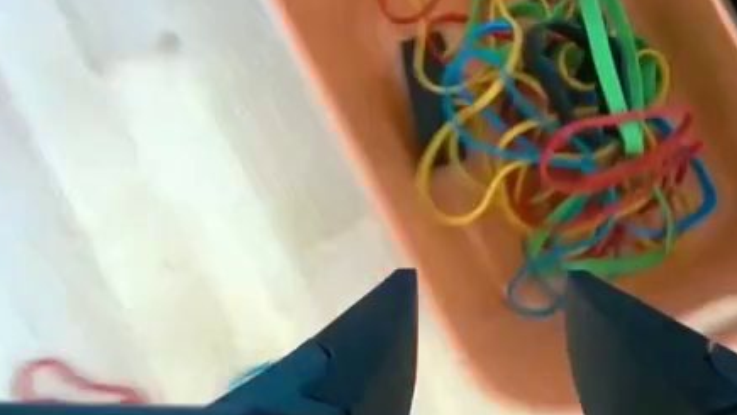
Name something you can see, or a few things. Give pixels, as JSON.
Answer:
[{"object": "red band", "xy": [77, 385]}]

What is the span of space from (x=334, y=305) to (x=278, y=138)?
86mm

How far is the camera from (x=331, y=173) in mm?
268

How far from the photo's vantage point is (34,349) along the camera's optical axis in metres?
0.30

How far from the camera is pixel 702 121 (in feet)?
0.72

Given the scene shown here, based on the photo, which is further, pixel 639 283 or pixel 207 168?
pixel 207 168

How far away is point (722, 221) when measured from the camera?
0.724 feet

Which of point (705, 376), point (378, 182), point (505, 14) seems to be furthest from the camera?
point (505, 14)

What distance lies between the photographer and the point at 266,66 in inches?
10.76

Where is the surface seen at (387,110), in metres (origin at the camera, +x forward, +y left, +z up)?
(0.246, -0.009, 0.043)

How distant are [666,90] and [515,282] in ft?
0.35

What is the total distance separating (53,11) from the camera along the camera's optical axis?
0.974 feet

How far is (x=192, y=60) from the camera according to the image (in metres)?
0.28

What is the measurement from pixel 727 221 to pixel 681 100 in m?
0.06

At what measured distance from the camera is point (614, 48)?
202 mm

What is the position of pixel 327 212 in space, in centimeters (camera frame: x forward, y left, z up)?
(26.9, 1.9, -0.2)

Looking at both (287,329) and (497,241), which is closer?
(497,241)

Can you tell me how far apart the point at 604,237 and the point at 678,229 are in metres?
0.04
